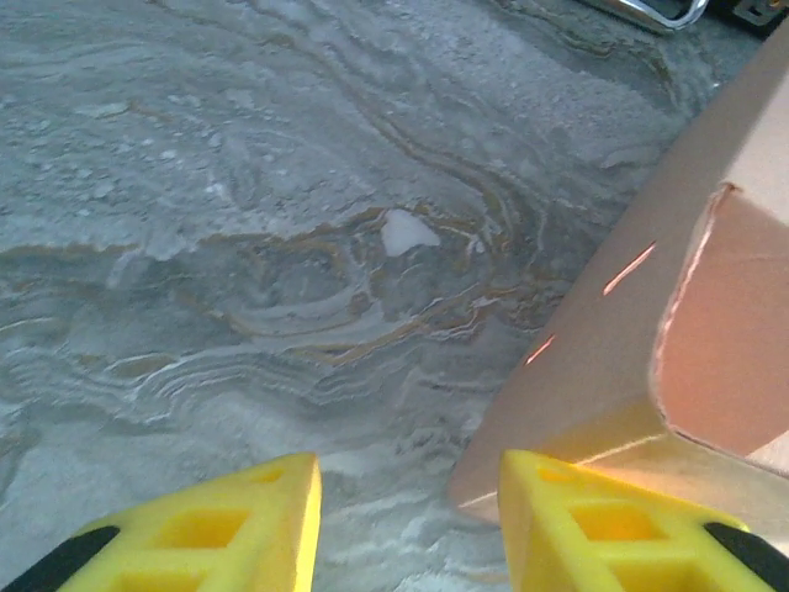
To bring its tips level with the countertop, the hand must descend 51 millimeters.
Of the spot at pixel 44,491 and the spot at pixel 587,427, the spot at pixel 587,427 is higher.
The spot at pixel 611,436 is 82 millimeters above the countertop.
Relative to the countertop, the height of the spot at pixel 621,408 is 88 millimeters.
